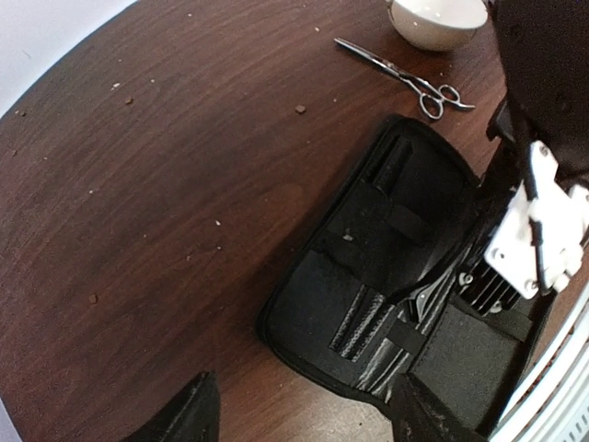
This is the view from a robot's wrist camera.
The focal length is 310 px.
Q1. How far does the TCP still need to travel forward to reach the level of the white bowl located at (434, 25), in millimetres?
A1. 235 millimetres.

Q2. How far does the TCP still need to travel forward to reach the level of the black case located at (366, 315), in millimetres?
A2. 111 millimetres.

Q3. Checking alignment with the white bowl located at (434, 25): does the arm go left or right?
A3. Right.

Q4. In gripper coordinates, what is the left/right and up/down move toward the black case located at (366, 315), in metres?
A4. Right: 0.045 metres, down: 0.060 metres.

